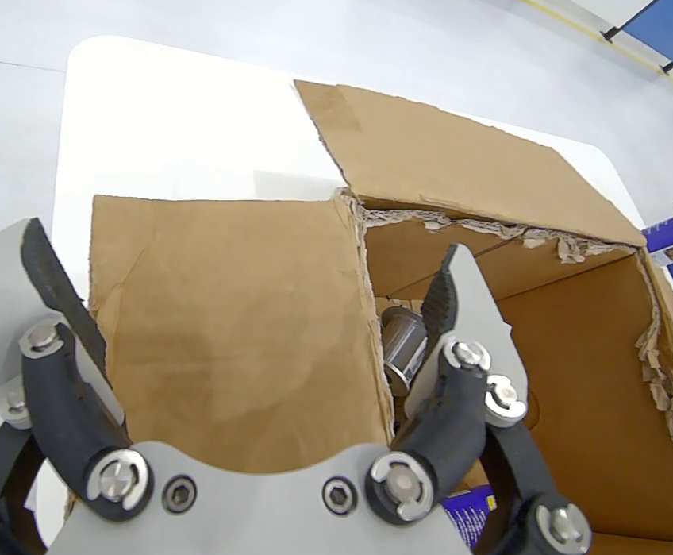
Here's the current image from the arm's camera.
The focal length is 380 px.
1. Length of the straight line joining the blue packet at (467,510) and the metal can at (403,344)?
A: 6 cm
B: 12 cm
B
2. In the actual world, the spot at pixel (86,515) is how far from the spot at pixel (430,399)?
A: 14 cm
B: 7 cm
B
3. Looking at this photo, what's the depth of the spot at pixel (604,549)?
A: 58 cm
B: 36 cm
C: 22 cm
B
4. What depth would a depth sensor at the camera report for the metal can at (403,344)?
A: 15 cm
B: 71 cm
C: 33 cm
C
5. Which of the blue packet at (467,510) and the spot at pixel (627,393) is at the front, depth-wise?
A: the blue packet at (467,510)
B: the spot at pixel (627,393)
A
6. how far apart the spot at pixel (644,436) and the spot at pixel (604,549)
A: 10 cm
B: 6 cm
A
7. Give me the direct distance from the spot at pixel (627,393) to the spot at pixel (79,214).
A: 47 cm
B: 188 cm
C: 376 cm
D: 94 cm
A
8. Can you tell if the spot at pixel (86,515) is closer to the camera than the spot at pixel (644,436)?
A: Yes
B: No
A
